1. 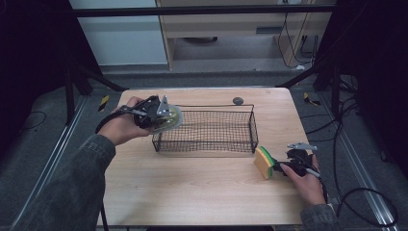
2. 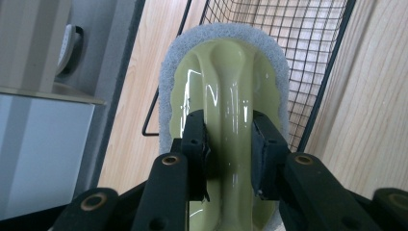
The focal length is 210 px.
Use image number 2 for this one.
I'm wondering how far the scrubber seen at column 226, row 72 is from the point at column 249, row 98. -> Roughly 1.5 cm.
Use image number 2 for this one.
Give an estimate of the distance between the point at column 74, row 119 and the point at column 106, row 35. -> Roughly 62.8 cm.
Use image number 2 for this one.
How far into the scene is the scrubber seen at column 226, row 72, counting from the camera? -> Roughly 9.2 cm.
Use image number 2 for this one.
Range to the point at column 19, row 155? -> Roughly 110.5 cm.
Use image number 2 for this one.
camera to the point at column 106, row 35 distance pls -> Roughly 145.7 cm.
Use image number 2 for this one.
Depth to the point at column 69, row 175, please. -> Roughly 135.3 cm.
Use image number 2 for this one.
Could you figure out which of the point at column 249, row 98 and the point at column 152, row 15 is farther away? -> The point at column 152, row 15.
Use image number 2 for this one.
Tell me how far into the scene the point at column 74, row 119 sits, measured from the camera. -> Roughly 127.2 cm.
